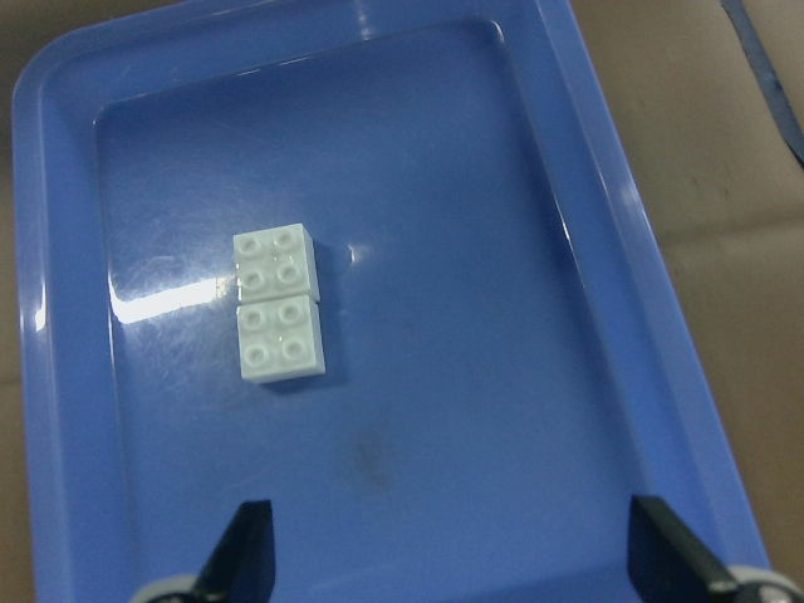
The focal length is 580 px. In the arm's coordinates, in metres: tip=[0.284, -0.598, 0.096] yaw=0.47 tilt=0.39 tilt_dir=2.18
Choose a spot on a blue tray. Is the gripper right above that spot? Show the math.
Blue tray: pixel (511, 386)
Going straight down, the gripper lands at: (449, 498)
Offset right in the image ≈ 0.028 m
Offset up in the image ≈ 0.045 m
Image right, in the arm's axes = (cos(yaw), sin(yaw)) = (cos(0.47), sin(0.47)) = (0.892, 0.453)
Image up, in the arm's axes = (-sin(yaw), cos(yaw)) = (-0.453, 0.892)
Move = offset right × image right + offset up × image up = 0.028 × (0.892, 0.453) + 0.045 × (-0.453, 0.892) = (0.005, 0.053) m
New position = tip + move = (0.284, -0.598) + (0.005, 0.053) = (0.289, -0.545) m
Length of the move = √(0.005² + 0.053²) = 0.053 m
Lined up (within 0.02 m)? 0.053 ≥ 0.02, so no
